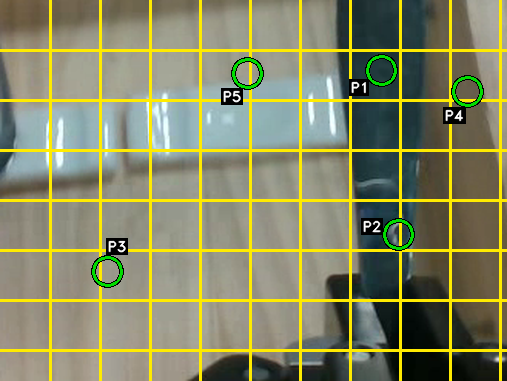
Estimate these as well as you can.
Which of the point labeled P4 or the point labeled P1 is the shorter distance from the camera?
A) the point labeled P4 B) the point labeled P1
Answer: B)
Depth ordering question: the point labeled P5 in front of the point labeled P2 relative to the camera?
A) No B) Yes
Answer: A)
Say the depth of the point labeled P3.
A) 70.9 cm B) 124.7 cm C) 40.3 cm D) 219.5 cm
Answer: C)
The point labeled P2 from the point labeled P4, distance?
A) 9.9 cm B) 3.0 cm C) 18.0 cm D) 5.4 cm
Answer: C)
